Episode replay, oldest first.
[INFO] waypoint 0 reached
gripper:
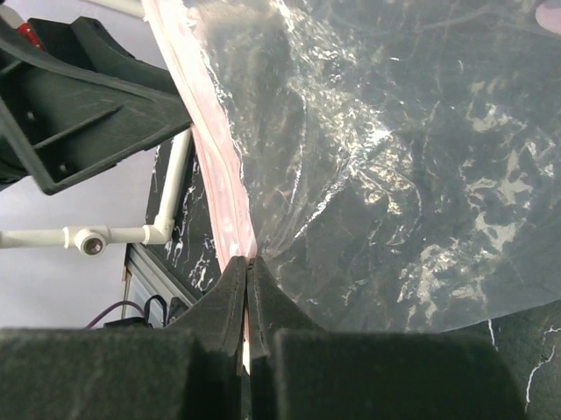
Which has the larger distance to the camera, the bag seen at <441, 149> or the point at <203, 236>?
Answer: The point at <203, 236>.
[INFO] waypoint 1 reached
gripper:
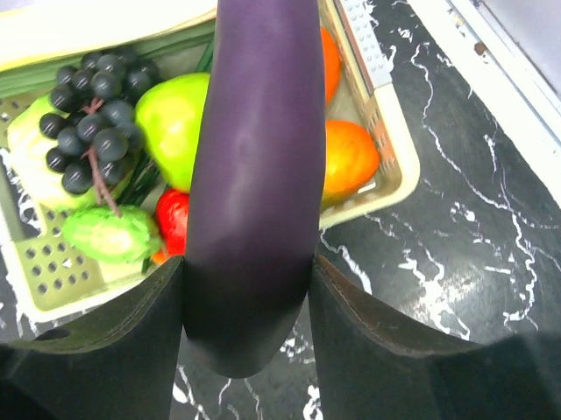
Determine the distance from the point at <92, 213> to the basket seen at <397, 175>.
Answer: 215 mm.
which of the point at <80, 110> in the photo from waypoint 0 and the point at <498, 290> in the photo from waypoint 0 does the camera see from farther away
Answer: The point at <498, 290> in the photo from waypoint 0.
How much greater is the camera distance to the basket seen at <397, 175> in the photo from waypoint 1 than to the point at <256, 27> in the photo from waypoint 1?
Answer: 106 mm.
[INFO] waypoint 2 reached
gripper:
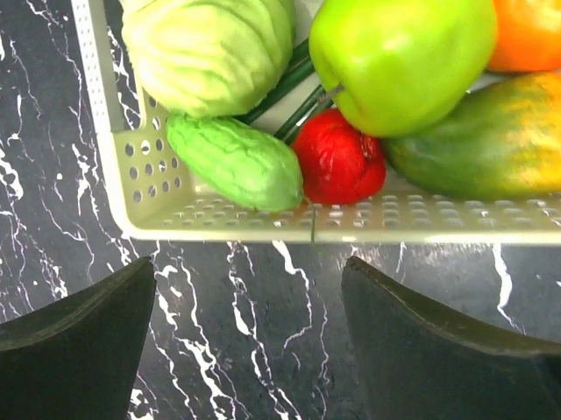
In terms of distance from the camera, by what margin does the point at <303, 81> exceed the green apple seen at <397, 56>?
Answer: 97 mm.
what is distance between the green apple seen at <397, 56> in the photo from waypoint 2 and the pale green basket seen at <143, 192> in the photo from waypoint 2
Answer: 167 mm.
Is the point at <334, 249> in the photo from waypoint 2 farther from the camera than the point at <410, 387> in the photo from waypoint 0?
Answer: Yes.
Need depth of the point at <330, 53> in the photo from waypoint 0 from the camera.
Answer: 407 mm.
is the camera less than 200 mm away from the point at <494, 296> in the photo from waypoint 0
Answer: No.
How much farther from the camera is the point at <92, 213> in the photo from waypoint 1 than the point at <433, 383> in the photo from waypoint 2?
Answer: 199 mm.
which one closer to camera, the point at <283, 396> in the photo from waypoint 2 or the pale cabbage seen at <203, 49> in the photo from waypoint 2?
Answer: The pale cabbage seen at <203, 49> in the photo from waypoint 2.
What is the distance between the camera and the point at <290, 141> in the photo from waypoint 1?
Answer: 124 mm.
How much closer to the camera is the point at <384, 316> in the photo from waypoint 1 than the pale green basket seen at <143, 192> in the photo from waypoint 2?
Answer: 153 mm.
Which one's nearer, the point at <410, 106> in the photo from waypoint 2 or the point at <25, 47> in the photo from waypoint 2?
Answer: The point at <410, 106> in the photo from waypoint 2.
